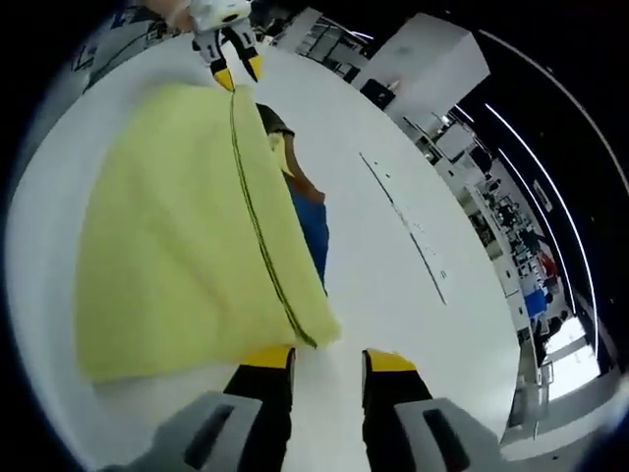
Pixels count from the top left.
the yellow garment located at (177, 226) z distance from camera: 11 cm
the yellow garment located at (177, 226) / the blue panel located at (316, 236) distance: 11 cm
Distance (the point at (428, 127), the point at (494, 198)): 346 cm
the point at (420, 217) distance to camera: 35 cm
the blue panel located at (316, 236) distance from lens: 17 cm
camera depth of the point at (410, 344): 18 cm
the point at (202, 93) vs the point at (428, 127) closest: The point at (202, 93)
